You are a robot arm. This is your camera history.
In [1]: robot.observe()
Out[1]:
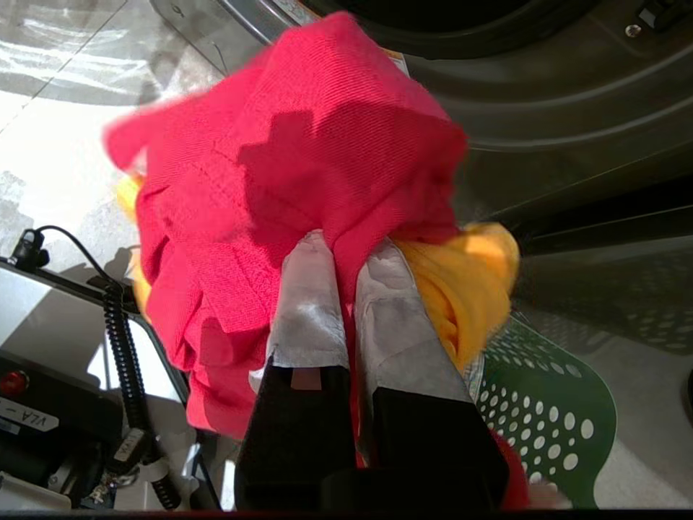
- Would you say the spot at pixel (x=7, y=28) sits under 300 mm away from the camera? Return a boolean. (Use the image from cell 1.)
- False
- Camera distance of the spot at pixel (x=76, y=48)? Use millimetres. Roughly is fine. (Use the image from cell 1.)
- It's 780 mm away.
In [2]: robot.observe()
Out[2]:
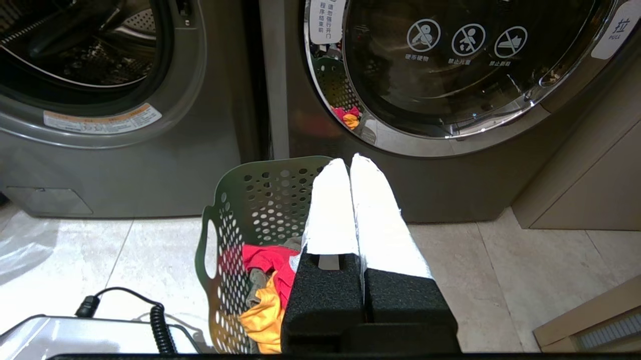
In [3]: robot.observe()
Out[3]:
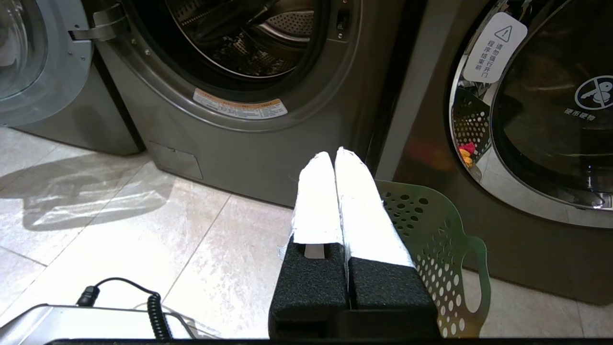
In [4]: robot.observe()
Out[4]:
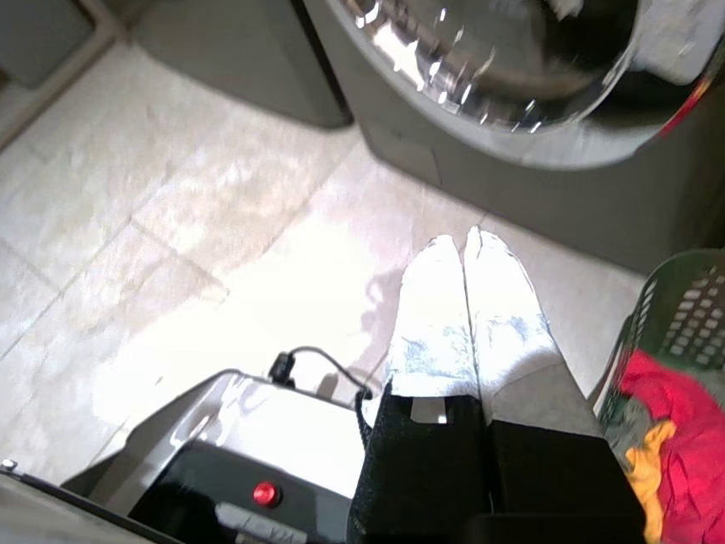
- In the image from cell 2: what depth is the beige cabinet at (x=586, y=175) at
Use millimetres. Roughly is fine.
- Looks like 764 mm.
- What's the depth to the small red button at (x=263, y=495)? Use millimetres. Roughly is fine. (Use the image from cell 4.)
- Around 633 mm.
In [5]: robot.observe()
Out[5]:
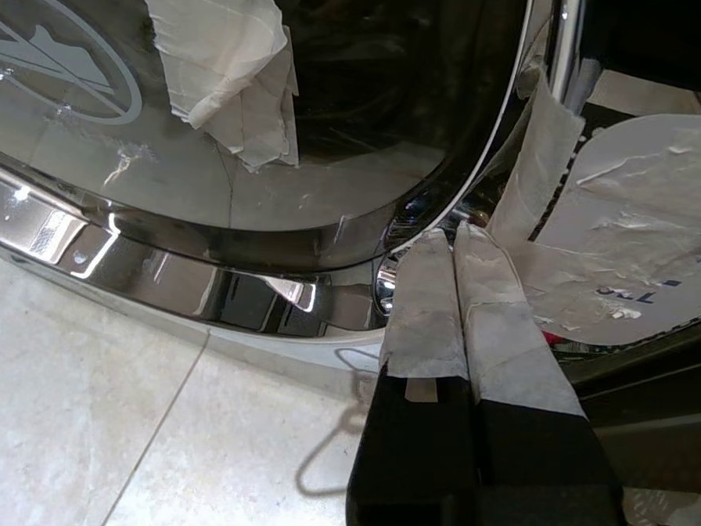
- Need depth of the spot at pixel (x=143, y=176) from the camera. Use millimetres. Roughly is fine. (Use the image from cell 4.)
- 1322 mm, roughly.
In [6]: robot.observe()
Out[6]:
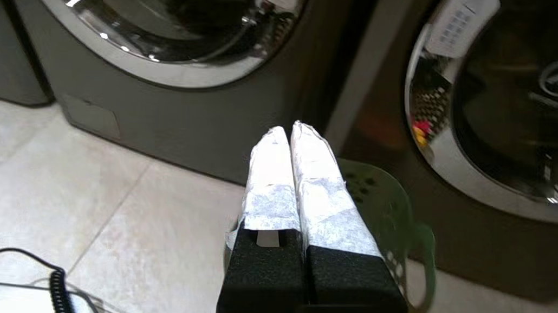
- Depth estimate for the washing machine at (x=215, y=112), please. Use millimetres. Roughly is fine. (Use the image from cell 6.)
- It's 762 mm away.
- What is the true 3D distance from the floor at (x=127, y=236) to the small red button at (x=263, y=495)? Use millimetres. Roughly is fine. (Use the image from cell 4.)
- Best guess: 815 mm.
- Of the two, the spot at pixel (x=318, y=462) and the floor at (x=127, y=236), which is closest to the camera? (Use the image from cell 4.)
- The spot at pixel (x=318, y=462) is the nearer one.
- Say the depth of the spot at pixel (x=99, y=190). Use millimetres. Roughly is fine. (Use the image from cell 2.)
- Roughly 822 mm.
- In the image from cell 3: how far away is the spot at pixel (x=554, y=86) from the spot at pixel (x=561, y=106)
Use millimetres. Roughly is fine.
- approx 39 mm
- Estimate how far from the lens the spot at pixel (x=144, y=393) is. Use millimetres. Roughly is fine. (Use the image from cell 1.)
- 535 mm or so.
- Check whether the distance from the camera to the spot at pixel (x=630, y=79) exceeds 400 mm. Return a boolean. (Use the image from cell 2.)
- True
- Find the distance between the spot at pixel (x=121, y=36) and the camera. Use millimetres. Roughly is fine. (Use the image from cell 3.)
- It's 704 mm away.
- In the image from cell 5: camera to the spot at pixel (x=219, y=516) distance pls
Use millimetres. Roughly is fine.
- The depth is 619 mm.
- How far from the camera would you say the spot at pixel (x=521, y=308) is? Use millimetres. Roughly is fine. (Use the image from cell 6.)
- Its depth is about 865 mm.
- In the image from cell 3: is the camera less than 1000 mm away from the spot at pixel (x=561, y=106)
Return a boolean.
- True
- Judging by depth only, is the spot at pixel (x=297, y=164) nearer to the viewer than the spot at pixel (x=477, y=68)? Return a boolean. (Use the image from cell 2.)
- False
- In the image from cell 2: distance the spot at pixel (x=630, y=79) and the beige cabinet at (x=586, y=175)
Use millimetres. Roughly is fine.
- About 245 mm, straight-line.
